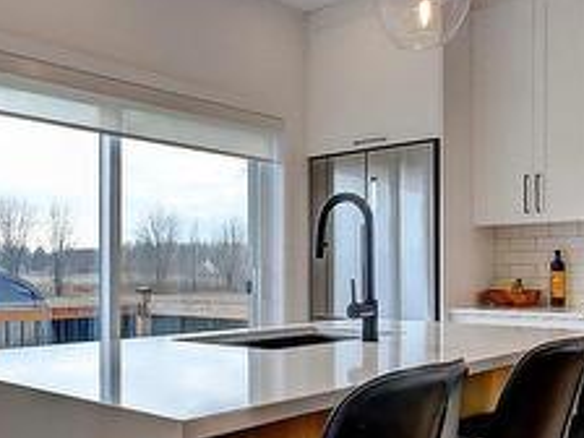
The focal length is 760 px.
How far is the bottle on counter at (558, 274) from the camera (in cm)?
426.2
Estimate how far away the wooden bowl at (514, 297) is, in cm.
432.4
